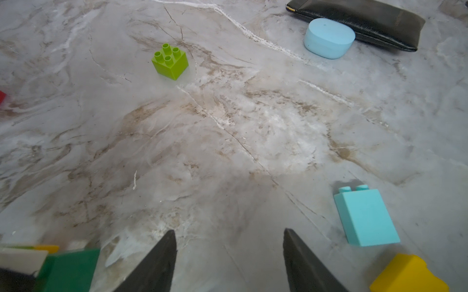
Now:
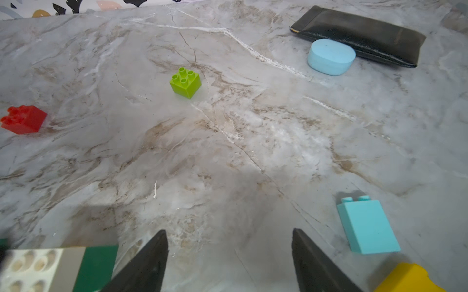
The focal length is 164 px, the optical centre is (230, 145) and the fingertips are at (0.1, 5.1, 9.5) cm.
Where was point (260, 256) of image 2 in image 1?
[252, 251]
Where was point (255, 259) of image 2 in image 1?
[246, 254]
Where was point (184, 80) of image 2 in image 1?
[169, 58]
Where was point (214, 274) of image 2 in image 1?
[201, 272]
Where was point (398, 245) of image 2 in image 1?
[397, 237]
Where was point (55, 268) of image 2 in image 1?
out of view
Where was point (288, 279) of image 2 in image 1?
[281, 277]
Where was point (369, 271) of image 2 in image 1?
[366, 264]
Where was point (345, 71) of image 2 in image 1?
[343, 54]
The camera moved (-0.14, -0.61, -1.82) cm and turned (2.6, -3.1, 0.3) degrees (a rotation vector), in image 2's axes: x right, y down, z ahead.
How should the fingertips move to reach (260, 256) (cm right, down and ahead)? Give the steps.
In image 1: (252, 251)
Lens distortion: small
With the camera's turn undone = (252, 251) rotated by (-2.6, 3.1, -0.3) degrees = (263, 263)
Shift in y = 263 - 256 = 7 px, too small to triangulate
Depth by eye ≈ 15.2 cm
Right of the camera ≈ 2.8 cm
Down from the camera ≈ 9.6 cm
Offset = (right, down, depth) - fingertips = (2.8, 9.6, 15.2) - (0.1, 5.1, 9.5) = (2.7, 4.5, 5.7) cm
Between the fingers? no
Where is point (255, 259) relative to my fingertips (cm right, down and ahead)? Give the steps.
In image 1: (246, 254)
Lens distortion: small
With the camera's turn undone = (246, 254) rotated by (-2.6, 3.1, -0.3) degrees = (256, 266)
Shift in y = 266 - 259 = 7 px, too small to triangulate
Depth by eye ≈ 15.2 cm
Right of the camera ≈ 2.3 cm
Down from the camera ≈ 9.9 cm
Offset = (right, down, depth) - fingertips = (2.3, 9.9, 15.2) - (0.1, 5.1, 9.5) = (2.2, 4.8, 5.7) cm
Between the fingers? no
